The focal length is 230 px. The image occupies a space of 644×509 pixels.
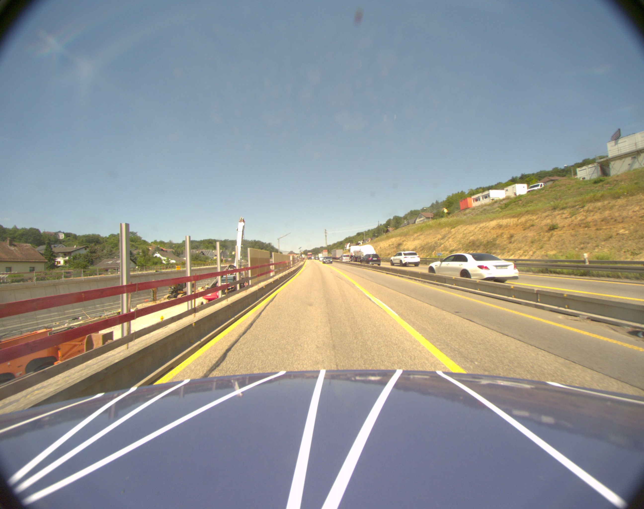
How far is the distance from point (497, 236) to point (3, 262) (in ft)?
288

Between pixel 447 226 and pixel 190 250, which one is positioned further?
pixel 447 226

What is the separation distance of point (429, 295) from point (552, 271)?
1100 cm

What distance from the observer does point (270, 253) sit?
44217mm

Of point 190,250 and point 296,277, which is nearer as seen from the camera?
point 190,250

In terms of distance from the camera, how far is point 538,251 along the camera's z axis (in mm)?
19072

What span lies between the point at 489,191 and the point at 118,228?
215ft

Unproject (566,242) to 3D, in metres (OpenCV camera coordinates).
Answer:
(19.15, -1.17, 17.80)

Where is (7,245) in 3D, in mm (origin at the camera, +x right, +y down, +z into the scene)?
(-68807, -2436, 49197)

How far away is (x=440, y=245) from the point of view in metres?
35.6

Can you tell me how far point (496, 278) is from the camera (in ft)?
29.5

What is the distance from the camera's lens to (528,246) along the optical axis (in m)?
20.4

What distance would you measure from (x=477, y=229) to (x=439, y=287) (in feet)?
91.2

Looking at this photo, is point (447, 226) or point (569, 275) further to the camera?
point (447, 226)

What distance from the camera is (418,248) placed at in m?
42.2

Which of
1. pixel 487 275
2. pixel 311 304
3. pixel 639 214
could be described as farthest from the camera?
pixel 639 214

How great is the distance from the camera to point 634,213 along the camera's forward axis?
52.3ft

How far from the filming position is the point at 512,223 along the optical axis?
2659 cm

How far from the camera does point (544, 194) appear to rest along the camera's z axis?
37.3m

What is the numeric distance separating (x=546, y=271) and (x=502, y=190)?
5104 cm

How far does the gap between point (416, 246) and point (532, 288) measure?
118 feet

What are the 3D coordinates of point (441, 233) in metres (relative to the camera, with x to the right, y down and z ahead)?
(21.73, -4.40, 41.46)

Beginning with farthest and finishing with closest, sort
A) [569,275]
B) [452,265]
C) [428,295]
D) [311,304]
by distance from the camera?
[569,275]
[452,265]
[428,295]
[311,304]
